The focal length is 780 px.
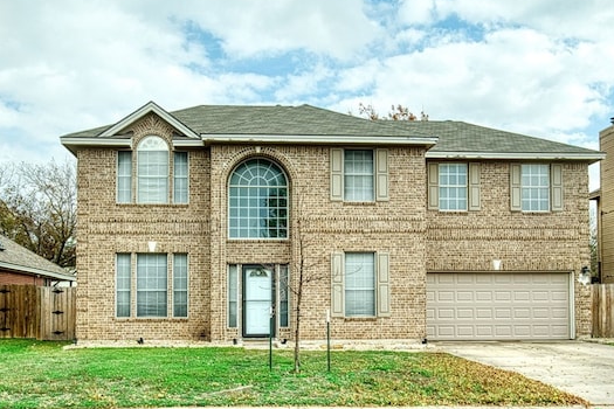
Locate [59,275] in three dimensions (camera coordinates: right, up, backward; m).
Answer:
(-10.90, -3.11, -34.62)

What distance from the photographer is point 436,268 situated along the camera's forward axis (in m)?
22.1

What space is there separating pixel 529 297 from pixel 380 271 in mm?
4976

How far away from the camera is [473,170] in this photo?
22321 millimetres

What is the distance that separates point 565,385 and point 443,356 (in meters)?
4.09

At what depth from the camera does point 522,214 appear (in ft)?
73.2

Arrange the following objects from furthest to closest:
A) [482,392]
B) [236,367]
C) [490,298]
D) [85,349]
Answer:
[490,298]
[85,349]
[236,367]
[482,392]

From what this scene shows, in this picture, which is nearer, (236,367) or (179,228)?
(236,367)

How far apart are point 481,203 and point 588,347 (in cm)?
485

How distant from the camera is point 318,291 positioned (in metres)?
20.5

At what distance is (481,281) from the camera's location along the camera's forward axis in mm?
22454

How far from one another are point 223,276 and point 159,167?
3.43m

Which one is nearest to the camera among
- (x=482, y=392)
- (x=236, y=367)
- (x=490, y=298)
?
(x=482, y=392)

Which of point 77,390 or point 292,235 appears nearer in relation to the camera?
point 77,390

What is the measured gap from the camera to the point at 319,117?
22450mm

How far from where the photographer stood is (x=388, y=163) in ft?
68.3

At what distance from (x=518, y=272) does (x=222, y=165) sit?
8983mm

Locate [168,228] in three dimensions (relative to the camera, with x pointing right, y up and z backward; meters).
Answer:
(-3.69, -0.64, -21.00)

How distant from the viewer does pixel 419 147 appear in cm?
2087

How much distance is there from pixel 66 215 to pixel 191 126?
82.7 ft

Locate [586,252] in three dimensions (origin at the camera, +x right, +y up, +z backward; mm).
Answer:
(8045, -1397, -22467)

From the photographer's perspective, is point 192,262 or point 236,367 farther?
point 192,262

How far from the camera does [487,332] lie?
22363 mm
